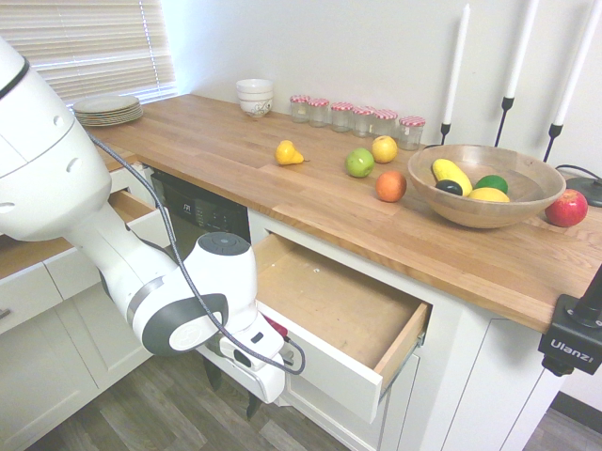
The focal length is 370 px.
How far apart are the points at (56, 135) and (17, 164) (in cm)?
3.5
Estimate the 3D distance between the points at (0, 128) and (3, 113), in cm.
1.0
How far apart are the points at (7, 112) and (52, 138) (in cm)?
3.2
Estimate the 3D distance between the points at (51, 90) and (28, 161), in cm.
6.5
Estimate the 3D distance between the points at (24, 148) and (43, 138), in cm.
1.5
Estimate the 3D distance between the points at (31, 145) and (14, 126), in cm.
1.6
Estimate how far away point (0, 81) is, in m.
0.248
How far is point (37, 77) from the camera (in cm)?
27.9
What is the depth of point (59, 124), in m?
0.285
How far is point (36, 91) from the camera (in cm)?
27.1
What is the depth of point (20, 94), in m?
0.258
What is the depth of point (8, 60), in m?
0.257
